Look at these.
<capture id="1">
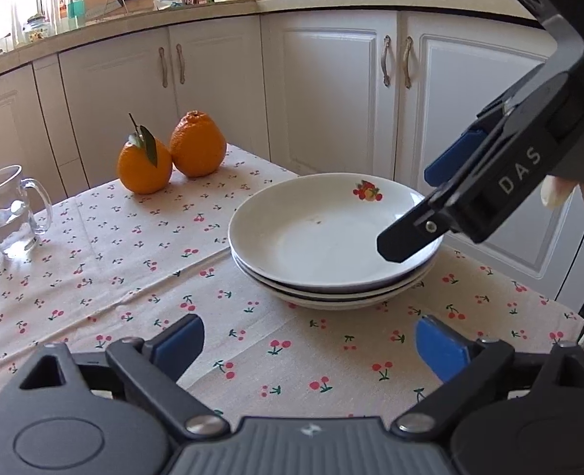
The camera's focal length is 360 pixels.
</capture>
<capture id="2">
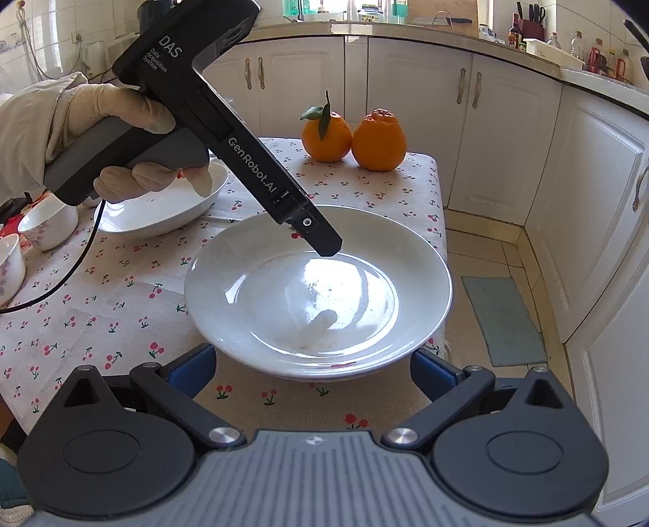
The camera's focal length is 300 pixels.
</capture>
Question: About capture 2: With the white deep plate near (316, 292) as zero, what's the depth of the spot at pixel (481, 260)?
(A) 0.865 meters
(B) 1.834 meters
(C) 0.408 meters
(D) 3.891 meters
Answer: A

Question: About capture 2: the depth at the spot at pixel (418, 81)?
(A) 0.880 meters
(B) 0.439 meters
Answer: A

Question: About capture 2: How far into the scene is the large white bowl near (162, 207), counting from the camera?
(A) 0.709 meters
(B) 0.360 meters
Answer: B

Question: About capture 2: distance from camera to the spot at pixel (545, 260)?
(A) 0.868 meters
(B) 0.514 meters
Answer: A

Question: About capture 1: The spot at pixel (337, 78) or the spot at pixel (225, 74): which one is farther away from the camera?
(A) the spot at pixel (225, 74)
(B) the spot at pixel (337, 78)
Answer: A

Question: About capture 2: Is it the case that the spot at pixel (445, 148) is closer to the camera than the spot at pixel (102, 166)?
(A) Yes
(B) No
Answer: B

